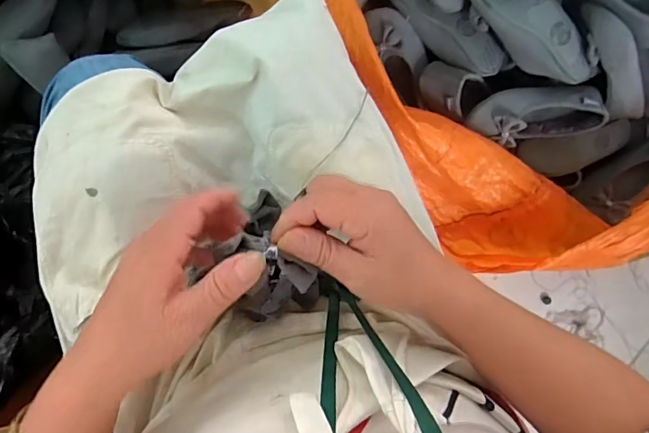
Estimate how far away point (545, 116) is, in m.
0.709
